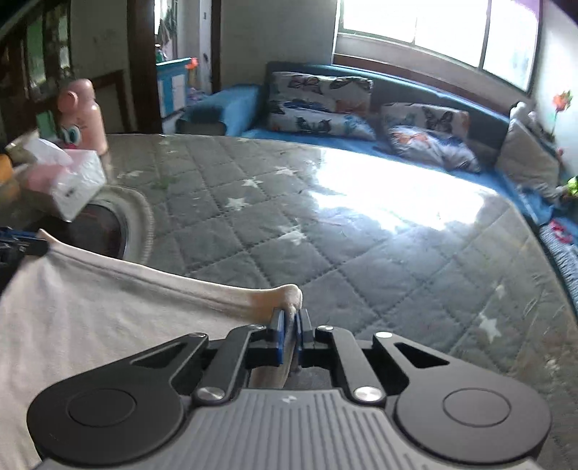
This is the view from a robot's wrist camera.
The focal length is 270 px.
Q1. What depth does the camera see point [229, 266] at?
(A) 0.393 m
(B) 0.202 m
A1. B

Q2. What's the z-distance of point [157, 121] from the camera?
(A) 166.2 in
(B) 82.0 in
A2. B

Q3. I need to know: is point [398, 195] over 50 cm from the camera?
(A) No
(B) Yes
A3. A

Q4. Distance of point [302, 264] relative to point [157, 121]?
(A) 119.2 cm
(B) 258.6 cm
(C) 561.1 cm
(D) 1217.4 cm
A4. B

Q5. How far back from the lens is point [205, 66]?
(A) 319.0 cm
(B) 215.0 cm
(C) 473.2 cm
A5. A

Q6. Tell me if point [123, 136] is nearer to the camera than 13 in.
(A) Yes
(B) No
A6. B

